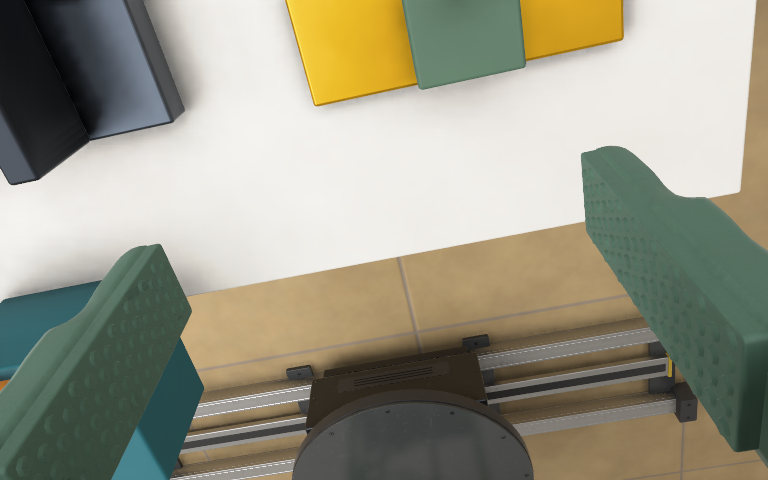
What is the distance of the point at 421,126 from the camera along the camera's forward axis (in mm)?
321

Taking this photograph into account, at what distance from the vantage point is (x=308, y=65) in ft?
0.963

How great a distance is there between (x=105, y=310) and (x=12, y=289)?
307 mm

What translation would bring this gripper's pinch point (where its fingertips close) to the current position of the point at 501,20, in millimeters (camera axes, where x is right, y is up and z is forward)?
(54, 96, 108)

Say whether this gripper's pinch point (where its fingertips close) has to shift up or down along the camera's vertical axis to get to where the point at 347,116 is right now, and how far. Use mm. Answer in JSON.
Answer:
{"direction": "up", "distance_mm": 67}

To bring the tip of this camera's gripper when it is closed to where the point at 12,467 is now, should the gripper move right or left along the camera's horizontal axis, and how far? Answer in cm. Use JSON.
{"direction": "left", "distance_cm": 5.3}

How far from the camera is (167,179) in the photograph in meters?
0.335

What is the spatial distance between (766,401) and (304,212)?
28.7 centimetres

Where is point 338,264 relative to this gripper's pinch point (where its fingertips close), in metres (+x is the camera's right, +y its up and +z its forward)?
(-0.026, -0.016, 0.217)

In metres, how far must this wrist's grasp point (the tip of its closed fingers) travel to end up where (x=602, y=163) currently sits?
0.056

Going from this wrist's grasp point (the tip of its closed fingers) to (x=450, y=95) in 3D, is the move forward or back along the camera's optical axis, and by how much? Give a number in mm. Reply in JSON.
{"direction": "forward", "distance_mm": 167}

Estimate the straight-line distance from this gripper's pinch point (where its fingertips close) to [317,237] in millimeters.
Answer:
211

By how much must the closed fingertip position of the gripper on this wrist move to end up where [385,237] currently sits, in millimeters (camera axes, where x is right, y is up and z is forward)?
(4, 1, 208)

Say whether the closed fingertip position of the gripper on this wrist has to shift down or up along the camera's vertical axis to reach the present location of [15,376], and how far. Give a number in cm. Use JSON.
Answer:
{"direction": "down", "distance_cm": 2.6}

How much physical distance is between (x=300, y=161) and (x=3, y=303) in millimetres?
213

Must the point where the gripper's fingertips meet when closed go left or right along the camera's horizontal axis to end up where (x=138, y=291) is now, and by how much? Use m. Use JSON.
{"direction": "left", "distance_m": 0.053}

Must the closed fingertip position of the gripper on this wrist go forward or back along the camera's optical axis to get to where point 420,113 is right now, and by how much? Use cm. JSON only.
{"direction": "forward", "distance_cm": 17.2}

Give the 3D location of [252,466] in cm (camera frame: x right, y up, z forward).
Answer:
(-32.9, -56.7, 145.6)

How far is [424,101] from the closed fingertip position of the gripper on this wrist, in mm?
186

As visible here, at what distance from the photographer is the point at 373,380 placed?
4.020 feet
